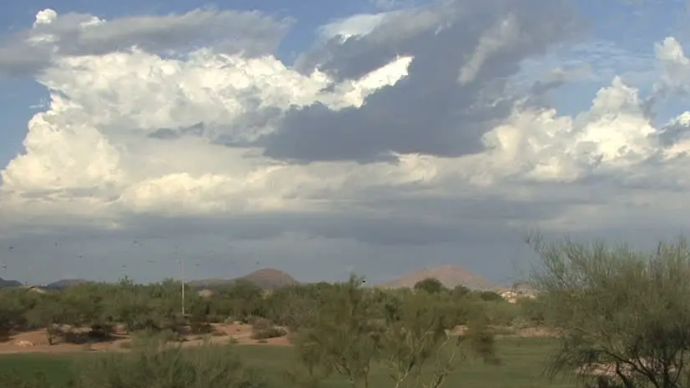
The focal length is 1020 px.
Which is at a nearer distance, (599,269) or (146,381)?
(599,269)

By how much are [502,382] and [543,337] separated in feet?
109

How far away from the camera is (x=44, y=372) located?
5562 cm

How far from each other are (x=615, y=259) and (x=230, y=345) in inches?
788

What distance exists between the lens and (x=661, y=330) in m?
21.0

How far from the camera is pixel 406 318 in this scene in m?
34.3

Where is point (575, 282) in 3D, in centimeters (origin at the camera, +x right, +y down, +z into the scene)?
(516, 198, 2268)

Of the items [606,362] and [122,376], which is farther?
[122,376]

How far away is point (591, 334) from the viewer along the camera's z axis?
71.2ft

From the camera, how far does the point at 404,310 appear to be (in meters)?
34.8

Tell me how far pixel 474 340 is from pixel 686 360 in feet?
42.7

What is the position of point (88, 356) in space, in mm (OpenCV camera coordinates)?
(-10094, 6391, 39880)

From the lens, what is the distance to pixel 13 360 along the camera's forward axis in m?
70.8

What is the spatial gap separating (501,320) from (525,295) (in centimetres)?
1111

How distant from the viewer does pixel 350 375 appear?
3441 cm

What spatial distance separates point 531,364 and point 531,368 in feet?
9.69

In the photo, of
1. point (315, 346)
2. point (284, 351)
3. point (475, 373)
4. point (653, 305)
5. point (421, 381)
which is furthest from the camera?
point (284, 351)

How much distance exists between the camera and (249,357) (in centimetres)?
6725

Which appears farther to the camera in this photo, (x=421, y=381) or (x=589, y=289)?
(x=421, y=381)

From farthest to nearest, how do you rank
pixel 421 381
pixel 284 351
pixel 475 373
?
pixel 284 351
pixel 475 373
pixel 421 381

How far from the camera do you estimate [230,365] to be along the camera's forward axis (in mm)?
34991

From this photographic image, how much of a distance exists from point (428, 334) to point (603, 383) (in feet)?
35.0

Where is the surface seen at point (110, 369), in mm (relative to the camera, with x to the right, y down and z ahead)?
(-8043, 6011, 34807)
